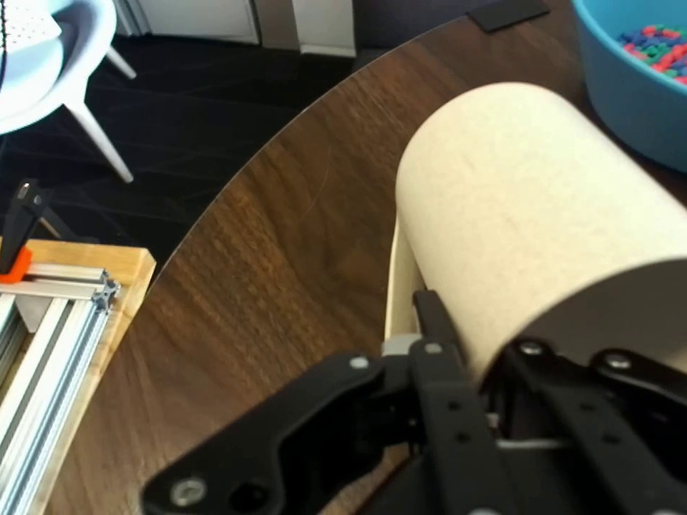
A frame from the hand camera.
1. camera to the mug cup at [542, 207] distance pls
Reply in plain English.
Estimated at 5.2 inches.
2. Using depth, how far is pixel [131, 346] from the mug cup at [542, 207]? Reply in plain English.
Looks like 7.0 inches.
3. Give me the range from the camera to pixel [461, 132]. Reply in plain English.
Maybe 6.5 inches.
4. What distance separates pixel [348, 310] from the camera? Reply in plain English.
That's 8.9 inches.
